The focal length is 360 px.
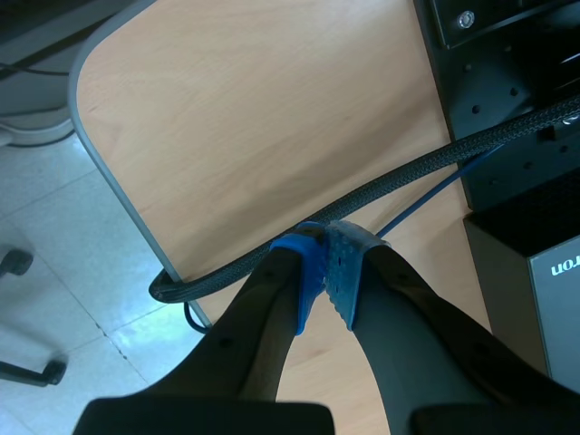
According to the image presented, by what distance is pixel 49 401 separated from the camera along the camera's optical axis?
1232 mm

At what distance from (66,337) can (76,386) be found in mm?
209

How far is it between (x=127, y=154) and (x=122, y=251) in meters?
0.908

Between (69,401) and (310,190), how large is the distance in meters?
1.415

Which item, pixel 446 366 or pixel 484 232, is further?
pixel 484 232

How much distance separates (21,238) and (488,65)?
3.942 feet

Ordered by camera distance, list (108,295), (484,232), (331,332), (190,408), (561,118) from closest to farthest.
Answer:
(190,408), (561,118), (484,232), (331,332), (108,295)

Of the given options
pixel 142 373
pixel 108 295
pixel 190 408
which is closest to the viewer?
pixel 190 408

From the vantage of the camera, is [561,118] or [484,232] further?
[484,232]

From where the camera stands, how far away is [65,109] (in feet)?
2.942

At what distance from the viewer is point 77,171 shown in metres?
0.962

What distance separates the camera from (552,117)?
0.218 m

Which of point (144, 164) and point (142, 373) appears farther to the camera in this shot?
point (142, 373)

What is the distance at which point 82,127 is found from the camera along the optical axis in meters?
0.240

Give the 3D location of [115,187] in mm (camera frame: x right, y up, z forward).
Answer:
(-129, 27, 258)

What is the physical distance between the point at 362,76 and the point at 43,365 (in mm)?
1403

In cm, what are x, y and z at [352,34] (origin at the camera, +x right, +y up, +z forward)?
(4.0, 12.8, 23.8)

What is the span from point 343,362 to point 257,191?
0.612ft

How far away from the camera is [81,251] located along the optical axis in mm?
1044

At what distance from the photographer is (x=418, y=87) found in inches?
10.09

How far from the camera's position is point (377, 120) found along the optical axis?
261 mm

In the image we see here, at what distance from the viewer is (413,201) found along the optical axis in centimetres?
28.8

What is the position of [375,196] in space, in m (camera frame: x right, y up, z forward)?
(0.057, 0.020, 0.249)
